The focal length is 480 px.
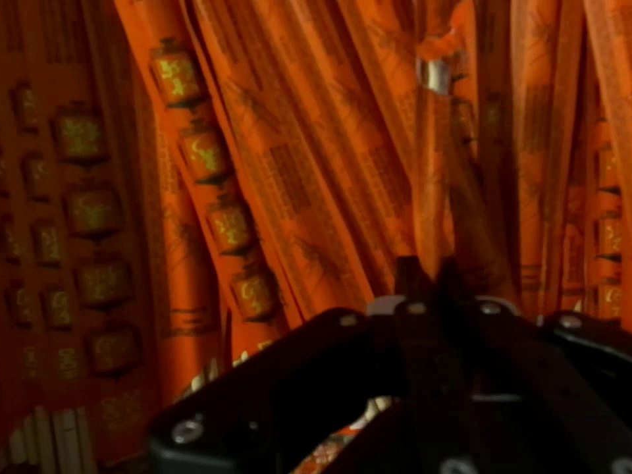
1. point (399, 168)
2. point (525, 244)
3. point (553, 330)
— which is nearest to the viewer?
point (553, 330)

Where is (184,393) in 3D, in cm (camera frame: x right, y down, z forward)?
(-5.1, 6.1, 19.0)

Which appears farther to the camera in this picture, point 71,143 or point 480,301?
point 71,143

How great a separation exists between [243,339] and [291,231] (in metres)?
0.049

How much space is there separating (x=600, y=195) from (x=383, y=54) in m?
0.104

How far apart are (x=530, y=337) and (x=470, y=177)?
0.088 m

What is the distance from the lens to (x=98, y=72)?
17.5cm

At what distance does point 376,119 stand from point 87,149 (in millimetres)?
105

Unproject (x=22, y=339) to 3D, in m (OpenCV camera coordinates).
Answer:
(-0.110, 0.039, 0.187)

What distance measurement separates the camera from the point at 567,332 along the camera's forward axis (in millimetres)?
114

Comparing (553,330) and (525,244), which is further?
(525,244)

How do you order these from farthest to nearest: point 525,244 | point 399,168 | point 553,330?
1. point 525,244
2. point 399,168
3. point 553,330

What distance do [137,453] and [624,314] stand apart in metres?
0.194

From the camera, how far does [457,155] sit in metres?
0.181

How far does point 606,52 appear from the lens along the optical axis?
0.166m

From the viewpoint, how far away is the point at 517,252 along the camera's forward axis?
190 millimetres

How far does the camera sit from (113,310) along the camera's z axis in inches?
7.43

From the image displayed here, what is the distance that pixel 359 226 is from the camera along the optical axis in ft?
0.561

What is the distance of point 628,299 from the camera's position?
0.630 feet

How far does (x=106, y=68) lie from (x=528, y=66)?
0.154m

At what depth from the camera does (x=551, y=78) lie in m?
0.177

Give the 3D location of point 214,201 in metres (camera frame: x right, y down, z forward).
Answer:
(-0.036, -0.013, 0.175)

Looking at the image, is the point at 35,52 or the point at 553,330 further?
the point at 35,52
